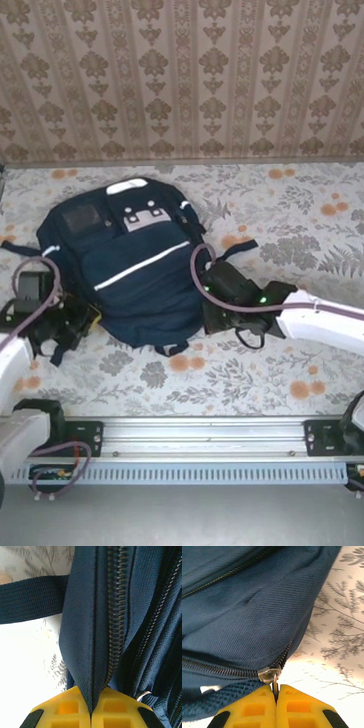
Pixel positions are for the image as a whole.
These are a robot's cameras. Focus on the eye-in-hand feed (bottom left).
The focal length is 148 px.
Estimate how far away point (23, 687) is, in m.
0.149
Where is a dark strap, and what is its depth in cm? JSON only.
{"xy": [10, 604], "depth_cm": 10.5}
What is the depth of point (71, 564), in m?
0.131
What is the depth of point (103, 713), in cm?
6.2
